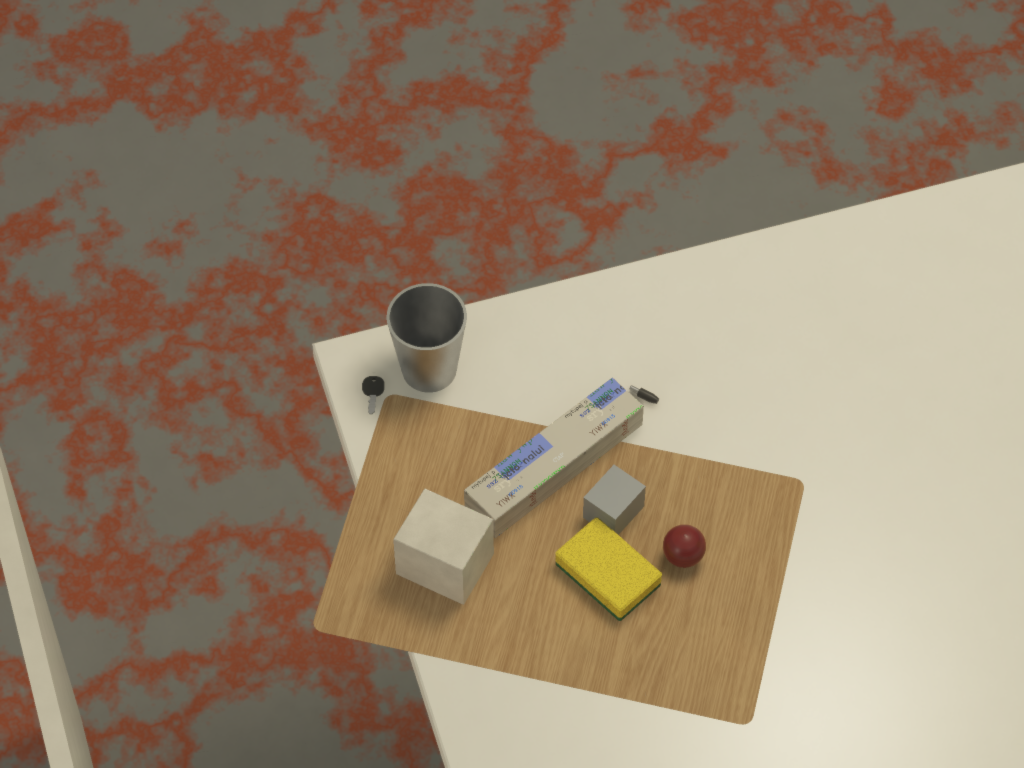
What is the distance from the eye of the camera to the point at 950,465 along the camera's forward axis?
113.37 inches

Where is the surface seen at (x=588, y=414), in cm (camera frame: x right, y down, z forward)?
(7.7, 3.1, 286.9)

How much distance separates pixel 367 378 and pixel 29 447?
92.3cm

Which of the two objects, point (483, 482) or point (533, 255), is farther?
point (533, 255)

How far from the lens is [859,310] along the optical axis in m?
2.98

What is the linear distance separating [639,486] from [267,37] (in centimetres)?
147.5

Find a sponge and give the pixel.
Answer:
(608, 569)

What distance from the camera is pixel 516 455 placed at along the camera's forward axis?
284.3cm

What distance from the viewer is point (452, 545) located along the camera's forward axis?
2750mm

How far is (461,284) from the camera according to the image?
385.3 centimetres

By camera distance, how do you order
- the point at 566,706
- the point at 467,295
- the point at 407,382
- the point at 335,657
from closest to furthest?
the point at 566,706 → the point at 407,382 → the point at 335,657 → the point at 467,295

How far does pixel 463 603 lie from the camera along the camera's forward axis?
2792mm

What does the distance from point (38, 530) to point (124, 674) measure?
24.0cm

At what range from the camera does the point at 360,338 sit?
9.722 feet

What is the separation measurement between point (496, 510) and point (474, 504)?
0.03m

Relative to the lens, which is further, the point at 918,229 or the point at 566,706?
the point at 918,229

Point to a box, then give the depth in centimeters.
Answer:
[444, 546], 274.9 centimeters

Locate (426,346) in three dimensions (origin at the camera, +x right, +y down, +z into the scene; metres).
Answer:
(-0.088, -0.039, 2.952)

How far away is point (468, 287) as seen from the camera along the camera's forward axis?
385.0 centimetres
